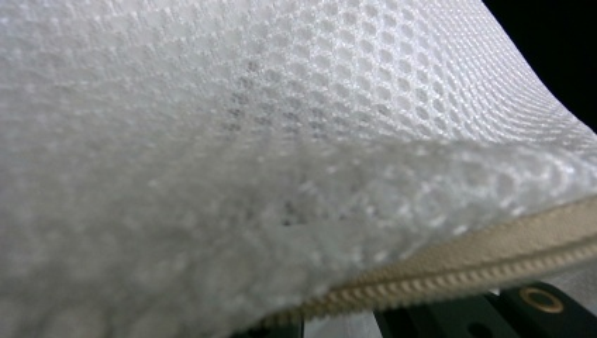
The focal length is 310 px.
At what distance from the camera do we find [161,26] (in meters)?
0.106

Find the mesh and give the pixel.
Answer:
(268, 141)

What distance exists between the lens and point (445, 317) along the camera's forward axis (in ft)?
0.174

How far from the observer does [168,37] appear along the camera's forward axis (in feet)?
0.346

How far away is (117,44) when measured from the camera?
10.3cm

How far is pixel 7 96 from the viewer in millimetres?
89
